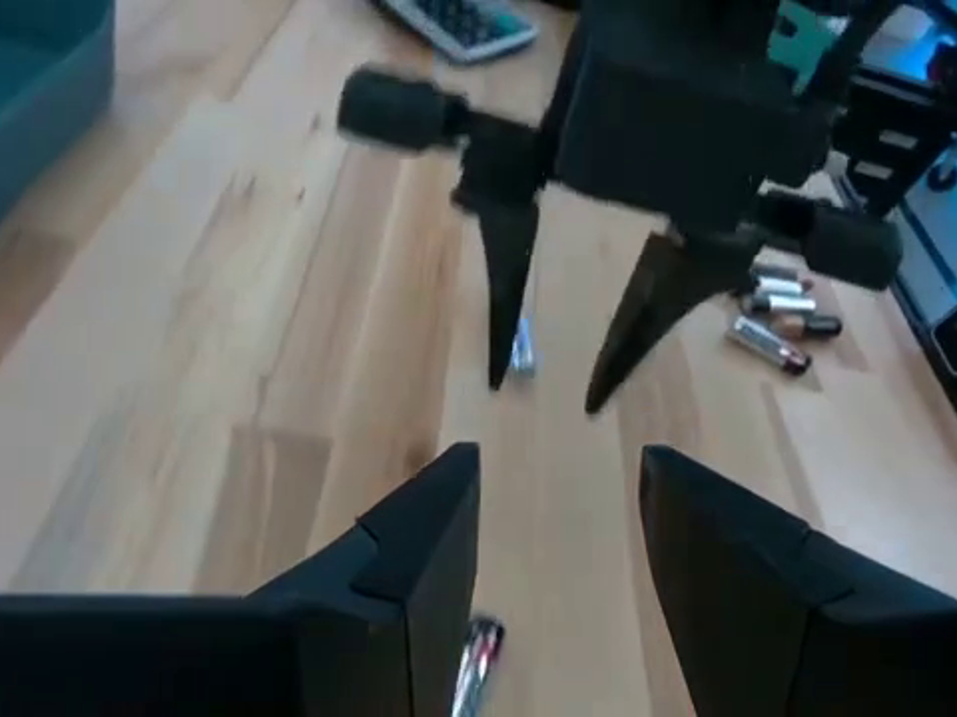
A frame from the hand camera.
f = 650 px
In this image, the depth of the battery at (481, 648) is roughly 0.23m.
To grasp the battery at (481, 648), the jaws have to slide left.
To face the battery at (481, 648) head-on, the arm should shift in its camera frame down.
